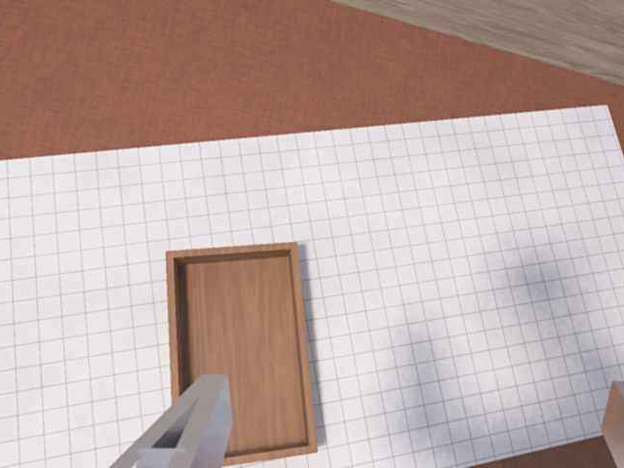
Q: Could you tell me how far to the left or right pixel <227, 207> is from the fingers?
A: Left by 107 mm.
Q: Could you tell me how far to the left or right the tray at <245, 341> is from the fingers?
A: Left by 89 mm.
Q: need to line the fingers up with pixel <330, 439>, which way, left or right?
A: Left.
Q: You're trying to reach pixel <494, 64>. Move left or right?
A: Right.
